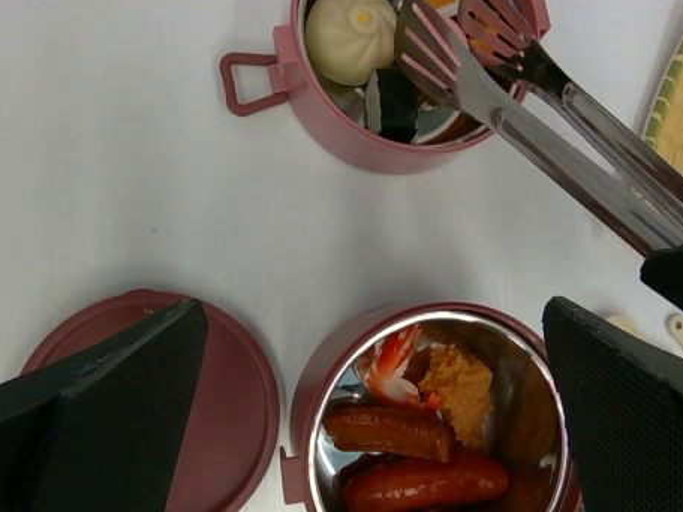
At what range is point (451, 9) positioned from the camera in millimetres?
342

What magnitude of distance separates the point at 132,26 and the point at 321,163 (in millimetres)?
141

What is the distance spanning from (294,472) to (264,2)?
279 millimetres

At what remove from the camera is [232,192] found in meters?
0.359

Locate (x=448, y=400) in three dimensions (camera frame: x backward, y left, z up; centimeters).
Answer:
(-33.8, -6.2, -8.3)

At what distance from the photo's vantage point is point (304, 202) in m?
0.367

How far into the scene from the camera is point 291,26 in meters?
0.305

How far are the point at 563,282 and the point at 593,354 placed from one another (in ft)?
0.983

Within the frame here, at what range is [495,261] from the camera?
38.8 centimetres

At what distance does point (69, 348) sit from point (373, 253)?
0.605 ft

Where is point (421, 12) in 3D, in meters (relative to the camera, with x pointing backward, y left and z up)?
(-0.290, -0.041, 0.123)

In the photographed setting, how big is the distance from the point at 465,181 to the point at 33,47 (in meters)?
0.276

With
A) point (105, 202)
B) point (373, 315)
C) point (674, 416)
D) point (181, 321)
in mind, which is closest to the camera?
point (674, 416)

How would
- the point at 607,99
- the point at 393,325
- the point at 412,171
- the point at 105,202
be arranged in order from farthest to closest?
1. the point at 607,99
2. the point at 412,171
3. the point at 105,202
4. the point at 393,325

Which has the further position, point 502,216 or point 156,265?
point 502,216

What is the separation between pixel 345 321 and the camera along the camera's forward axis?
0.367m

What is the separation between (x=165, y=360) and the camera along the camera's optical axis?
126 millimetres

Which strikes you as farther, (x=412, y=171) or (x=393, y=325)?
(x=412, y=171)

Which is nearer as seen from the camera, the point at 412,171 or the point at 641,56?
the point at 412,171

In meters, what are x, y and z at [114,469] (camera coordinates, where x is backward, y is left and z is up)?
(-0.103, 0.039, -0.037)

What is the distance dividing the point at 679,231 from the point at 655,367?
149 millimetres

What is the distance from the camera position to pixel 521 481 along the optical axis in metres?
0.319

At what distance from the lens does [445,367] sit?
34.1 centimetres
